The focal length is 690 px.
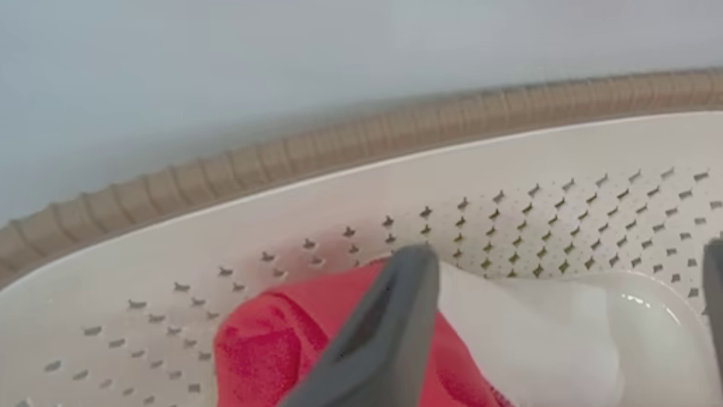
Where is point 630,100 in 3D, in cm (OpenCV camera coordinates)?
(7.8, -3.0, 19.1)

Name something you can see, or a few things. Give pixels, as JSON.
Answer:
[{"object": "perforated wall", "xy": [92, 365]}]

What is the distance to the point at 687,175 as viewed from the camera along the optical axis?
0.21 m

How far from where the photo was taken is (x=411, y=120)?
20.2cm

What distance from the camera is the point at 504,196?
0.23 m

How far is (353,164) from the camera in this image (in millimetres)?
210

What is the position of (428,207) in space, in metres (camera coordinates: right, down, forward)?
(0.022, 0.002, 0.234)

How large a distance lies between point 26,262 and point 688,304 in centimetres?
22.6

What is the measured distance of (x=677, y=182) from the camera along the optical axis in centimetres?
21.8

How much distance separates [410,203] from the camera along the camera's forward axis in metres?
0.23

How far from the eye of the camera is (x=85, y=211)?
0.21 meters

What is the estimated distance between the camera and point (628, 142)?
0.684ft
